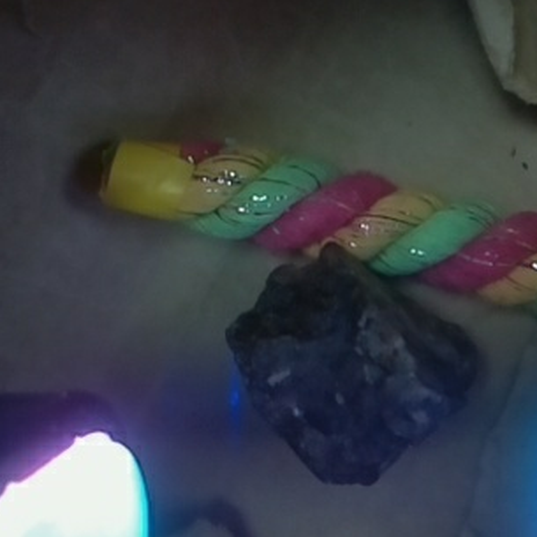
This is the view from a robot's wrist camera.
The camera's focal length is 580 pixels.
(1) How wide is the rock where the fingers would close on it? Tell me briefly.
Solution: From the image, the width of the rock is estimated at 0.037 metres.
